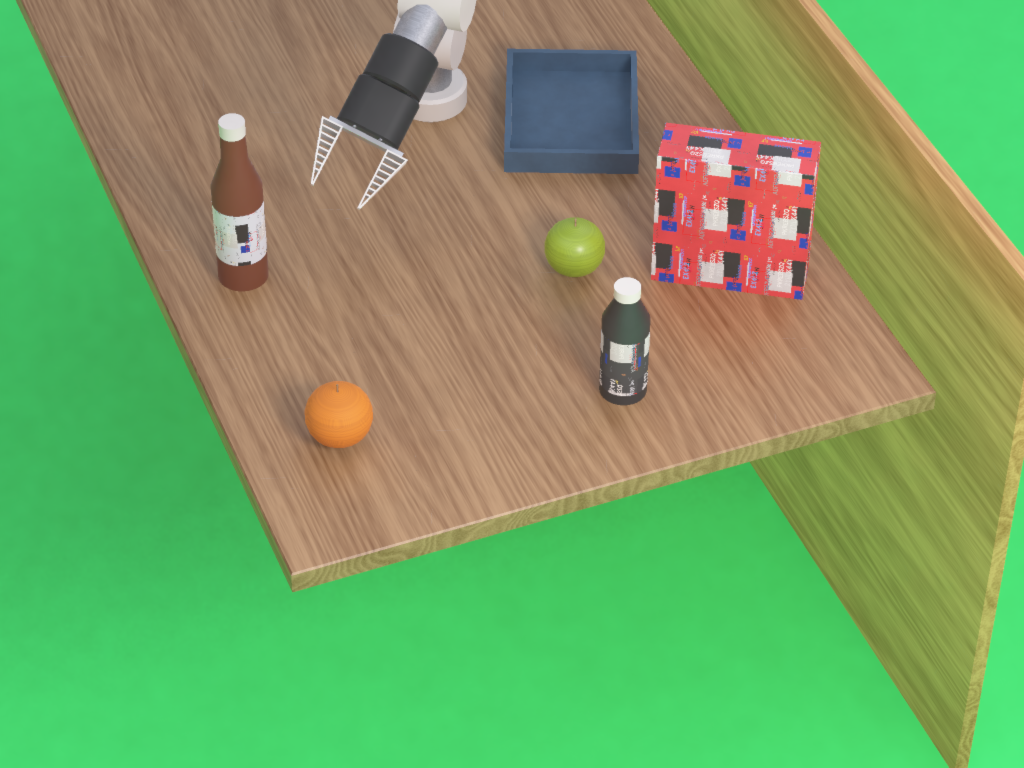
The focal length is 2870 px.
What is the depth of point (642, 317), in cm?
318.4
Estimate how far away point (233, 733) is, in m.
3.844
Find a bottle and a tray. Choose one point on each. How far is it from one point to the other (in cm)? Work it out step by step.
Bottle: pixel (624, 345), depth: about 319.3 cm
Tray: pixel (571, 111), depth: about 364.5 cm
Difference in the image plane: about 30.8 cm
Depth difference = 364.5 - 319.3 = 45.2 cm
Total distance = sqrt(difference in the image plane^2 + depth difference^2) = sqrt(30.8^2 + 45.2^2) = 54.7 cm
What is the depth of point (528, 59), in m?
3.695
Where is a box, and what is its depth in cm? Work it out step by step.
Position in the image: (734, 210)
Opposite edges: (655, 201), (812, 221)
Apparent size = sqrt((812 - 655)^2 + (221 - 201)^2) = 158 px
Actual size: about 18.3 cm
Depth = focal length * actual size / apparent size = 2870 * 18.3 / 158 = 332.4 cm
